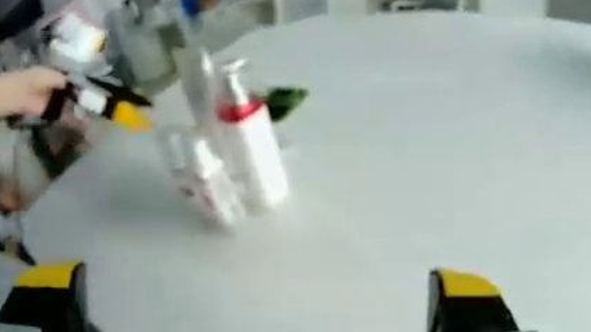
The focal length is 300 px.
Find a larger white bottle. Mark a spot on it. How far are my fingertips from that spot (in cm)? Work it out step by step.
Where the fingertips would meet: at (284, 256), depth ≈ 12.8 cm
Larger white bottle: at (246, 126), depth ≈ 26.5 cm
Ahead = object depth - fingertip depth = 26.5 - 12.8 = 13.7 cm
Right of the fingertips ≈ -2.3 cm
Down from the fingertips ≈ -6.3 cm
Distance = √(ahead² + right² + down²) = √(13.7² + (-2.3)² + (-6.3)²) = 15.3 cm
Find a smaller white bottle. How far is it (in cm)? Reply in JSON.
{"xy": [215, 195], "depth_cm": 27.5}
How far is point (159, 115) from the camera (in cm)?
67.2
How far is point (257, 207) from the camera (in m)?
0.324
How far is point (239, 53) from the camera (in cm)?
94.1
